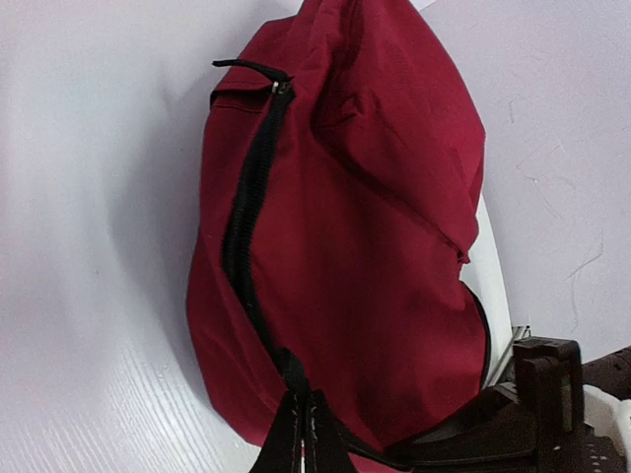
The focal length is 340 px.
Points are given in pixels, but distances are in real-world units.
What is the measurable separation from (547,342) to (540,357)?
20 mm

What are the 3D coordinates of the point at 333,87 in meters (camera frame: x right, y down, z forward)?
(0.016, -0.086, 0.189)

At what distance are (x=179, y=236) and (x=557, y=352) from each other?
0.754 ft

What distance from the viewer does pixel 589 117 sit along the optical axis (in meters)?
0.44

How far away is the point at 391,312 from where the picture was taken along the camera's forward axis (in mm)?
189

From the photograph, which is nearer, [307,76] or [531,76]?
[307,76]

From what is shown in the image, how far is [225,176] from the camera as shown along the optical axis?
16.3cm

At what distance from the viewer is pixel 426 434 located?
153mm

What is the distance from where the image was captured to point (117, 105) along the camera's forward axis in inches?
7.92

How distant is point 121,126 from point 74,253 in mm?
93

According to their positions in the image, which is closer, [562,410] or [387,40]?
[562,410]

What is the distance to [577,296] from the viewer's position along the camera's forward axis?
0.51m

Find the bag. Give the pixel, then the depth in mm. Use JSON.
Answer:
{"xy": [375, 227], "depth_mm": 200}

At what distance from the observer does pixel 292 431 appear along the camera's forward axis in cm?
6.9

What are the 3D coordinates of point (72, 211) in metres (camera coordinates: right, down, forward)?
(-0.144, -0.012, 0.171)

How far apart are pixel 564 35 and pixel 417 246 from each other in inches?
24.22

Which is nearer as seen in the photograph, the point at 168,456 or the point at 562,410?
the point at 562,410

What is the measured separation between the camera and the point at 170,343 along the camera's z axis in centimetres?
19.5

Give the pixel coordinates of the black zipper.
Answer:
(247, 218)
